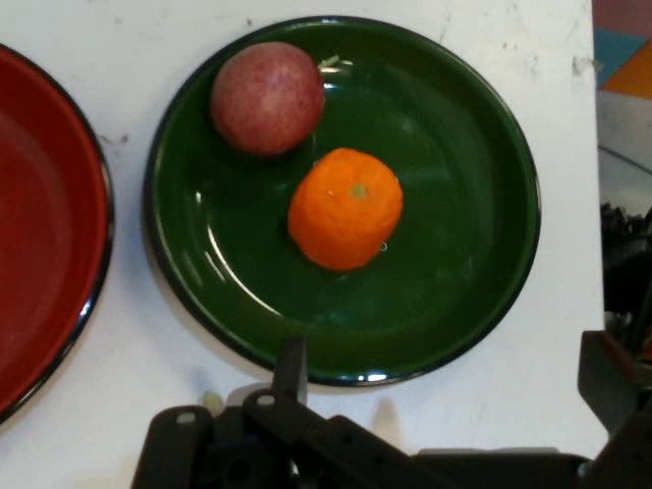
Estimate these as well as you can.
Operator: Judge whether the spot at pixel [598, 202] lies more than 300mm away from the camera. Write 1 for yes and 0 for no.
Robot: 1
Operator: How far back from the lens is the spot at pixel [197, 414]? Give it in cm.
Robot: It's 12.3cm away.
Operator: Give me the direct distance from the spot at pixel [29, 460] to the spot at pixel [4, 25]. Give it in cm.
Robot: About 26.2cm apart.
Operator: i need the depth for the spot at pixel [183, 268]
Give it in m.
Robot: Approximately 0.326m.
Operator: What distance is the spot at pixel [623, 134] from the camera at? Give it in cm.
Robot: About 118.4cm from the camera.
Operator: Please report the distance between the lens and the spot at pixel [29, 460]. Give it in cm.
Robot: Around 31.1cm.
